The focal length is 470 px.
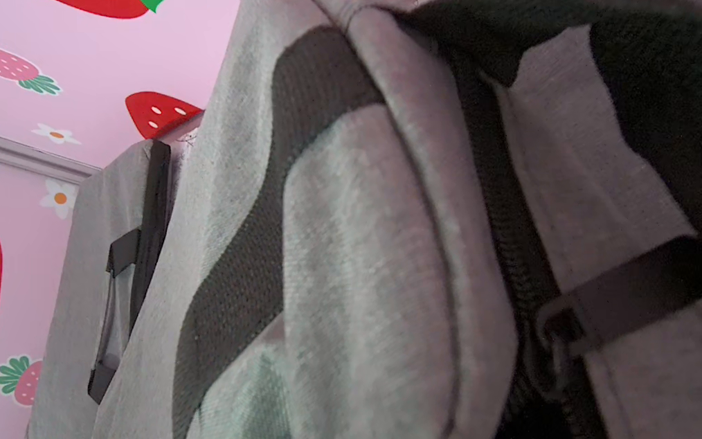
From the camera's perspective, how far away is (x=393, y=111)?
0.091 metres

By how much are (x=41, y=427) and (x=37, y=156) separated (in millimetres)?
396

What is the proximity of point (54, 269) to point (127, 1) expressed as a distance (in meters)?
0.531

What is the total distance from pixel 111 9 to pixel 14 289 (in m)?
0.518

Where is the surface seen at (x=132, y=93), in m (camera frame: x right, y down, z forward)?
(-0.266, -0.142, 0.576)

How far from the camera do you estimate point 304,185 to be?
0.304ft

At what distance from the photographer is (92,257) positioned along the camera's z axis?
61.1cm

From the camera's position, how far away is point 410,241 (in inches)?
3.08

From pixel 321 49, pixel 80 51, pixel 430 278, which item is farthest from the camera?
pixel 80 51

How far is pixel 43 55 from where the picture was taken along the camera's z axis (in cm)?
52.0

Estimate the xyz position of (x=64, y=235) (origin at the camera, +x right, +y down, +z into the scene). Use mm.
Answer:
(-491, 26, 801)

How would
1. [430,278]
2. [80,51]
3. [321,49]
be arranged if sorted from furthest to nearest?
[80,51]
[321,49]
[430,278]

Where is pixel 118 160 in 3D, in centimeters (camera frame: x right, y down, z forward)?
(-30.2, -6.9, 60.9)

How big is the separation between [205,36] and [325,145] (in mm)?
421

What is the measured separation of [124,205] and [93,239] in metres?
0.109

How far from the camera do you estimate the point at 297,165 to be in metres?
0.096

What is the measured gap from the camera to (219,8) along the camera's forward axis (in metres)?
0.423

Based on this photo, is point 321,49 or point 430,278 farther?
point 321,49

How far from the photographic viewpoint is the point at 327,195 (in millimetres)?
88

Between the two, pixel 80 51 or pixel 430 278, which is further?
pixel 80 51

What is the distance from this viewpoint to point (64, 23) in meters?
0.467

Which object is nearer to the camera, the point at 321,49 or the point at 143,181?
the point at 321,49

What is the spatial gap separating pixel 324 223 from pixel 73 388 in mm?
616
